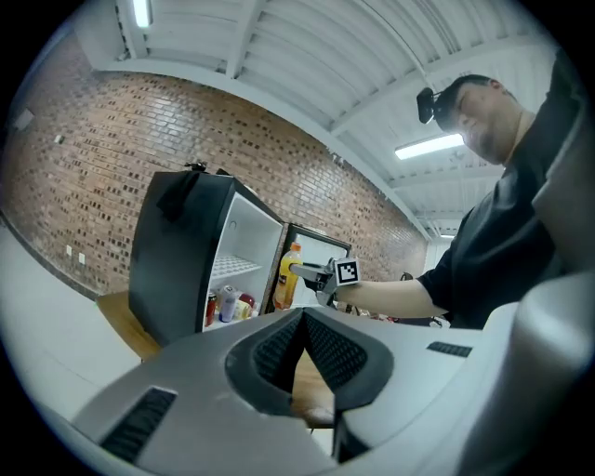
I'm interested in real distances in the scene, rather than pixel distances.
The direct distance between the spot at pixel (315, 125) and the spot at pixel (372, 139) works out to 0.9 m.
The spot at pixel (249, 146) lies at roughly 1.2 m from the camera.
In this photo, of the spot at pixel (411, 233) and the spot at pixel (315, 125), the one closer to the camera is the spot at pixel (315, 125).
